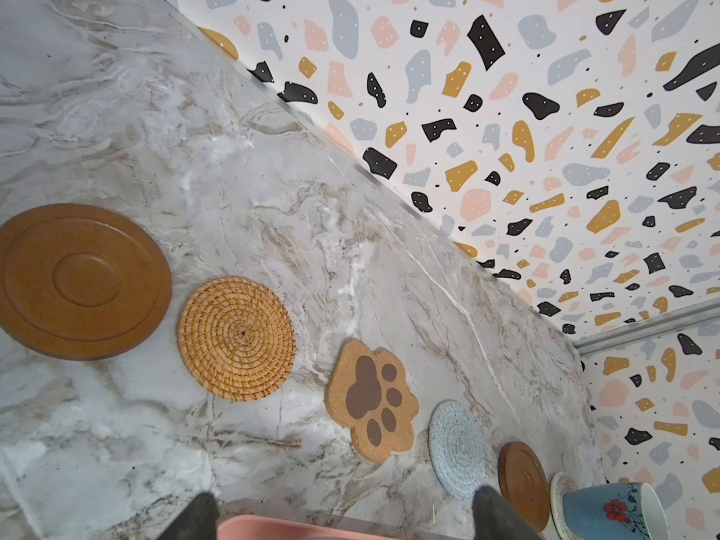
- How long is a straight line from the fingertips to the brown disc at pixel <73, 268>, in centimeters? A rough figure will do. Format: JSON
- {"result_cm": 26}
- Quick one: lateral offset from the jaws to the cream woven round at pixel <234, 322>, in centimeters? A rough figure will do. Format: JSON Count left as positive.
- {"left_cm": 9}
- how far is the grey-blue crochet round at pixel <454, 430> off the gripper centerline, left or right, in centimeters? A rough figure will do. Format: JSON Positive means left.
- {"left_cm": -14}
